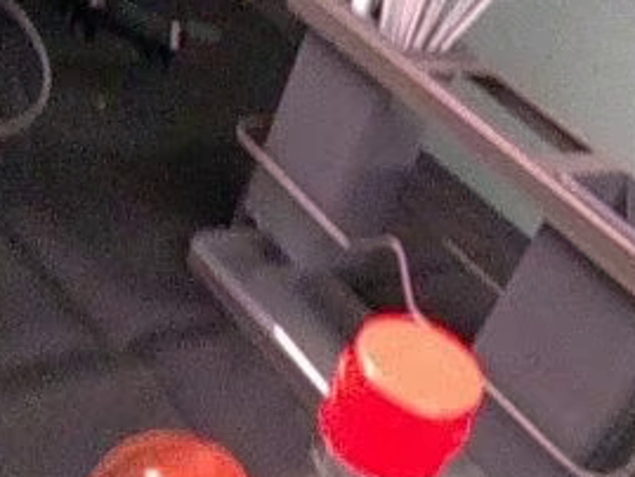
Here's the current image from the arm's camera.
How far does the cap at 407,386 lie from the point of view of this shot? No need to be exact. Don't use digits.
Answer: One hundred eighty-seven millimetres.
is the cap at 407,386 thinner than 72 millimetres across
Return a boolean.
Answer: True
